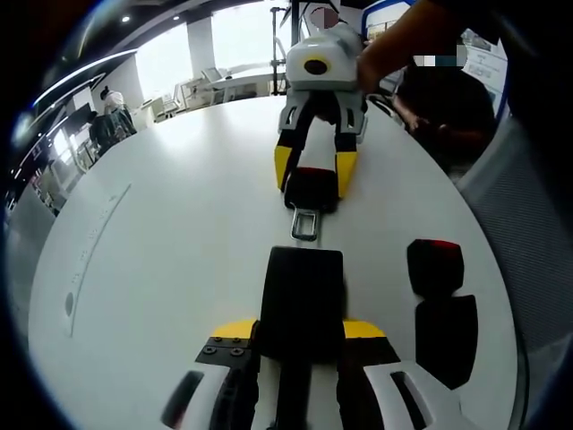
the surface at (282, 167) minus the surface at (260, 253) depth:
4 cm
the surface at (288, 159) depth value:
19 cm
Euclidean the surface at (288, 159)–the surface at (282, 167):
1 cm
far object the surface at (208, 227) vs the surface at (360, 317):
The surface at (208, 227)
